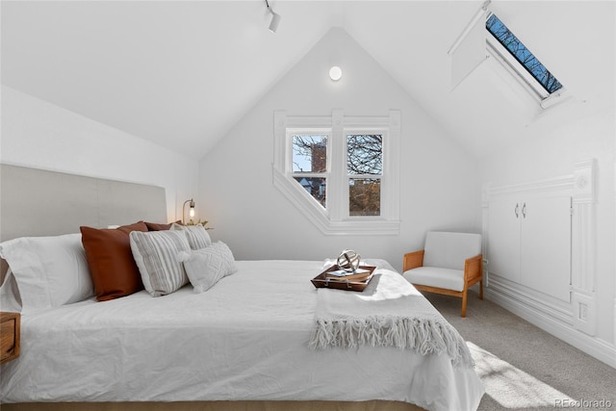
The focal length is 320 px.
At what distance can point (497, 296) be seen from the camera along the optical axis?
11.9ft

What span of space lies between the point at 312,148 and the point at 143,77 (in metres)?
2.35

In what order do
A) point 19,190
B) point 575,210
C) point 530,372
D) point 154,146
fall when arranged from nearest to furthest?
point 19,190, point 530,372, point 575,210, point 154,146

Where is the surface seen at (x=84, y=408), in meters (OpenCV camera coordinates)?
(-0.98, 0.88, 1.38)

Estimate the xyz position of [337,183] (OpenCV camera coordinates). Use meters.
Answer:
(0.39, -0.29, 4.19)

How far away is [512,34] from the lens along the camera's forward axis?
2.61 m

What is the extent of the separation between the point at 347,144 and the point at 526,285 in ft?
8.38

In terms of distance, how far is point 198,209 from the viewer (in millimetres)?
4164

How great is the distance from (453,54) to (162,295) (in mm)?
3283

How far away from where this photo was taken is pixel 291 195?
13.6 ft

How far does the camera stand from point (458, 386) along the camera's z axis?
136 cm

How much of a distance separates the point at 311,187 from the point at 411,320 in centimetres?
297

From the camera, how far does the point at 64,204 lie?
1929mm

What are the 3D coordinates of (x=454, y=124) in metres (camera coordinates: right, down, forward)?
(1.81, -0.99, 3.89)

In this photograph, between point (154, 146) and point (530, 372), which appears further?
point (154, 146)

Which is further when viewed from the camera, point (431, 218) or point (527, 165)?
point (431, 218)

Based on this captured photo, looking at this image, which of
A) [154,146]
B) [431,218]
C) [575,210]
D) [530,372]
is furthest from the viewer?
[431,218]

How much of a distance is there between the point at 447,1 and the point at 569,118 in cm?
142

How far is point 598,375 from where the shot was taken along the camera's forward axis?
207 centimetres

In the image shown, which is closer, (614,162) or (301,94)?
(614,162)

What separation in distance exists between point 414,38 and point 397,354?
3.15 meters

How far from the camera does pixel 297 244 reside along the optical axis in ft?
13.6

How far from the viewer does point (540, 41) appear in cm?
233
